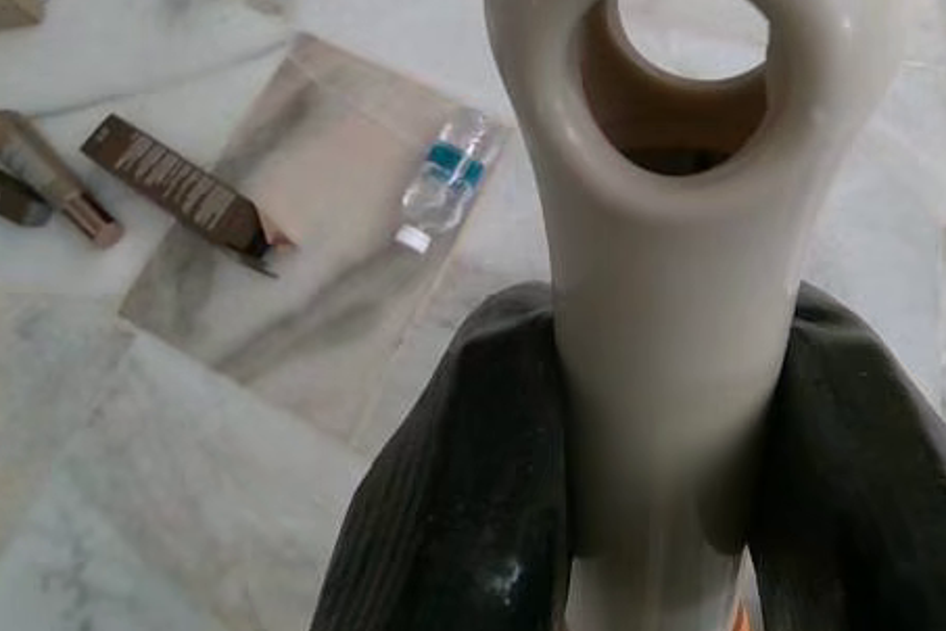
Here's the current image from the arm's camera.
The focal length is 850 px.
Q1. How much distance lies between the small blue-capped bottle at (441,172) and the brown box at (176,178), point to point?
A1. approximately 23.4 cm

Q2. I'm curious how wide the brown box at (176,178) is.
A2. approximately 4.7 cm

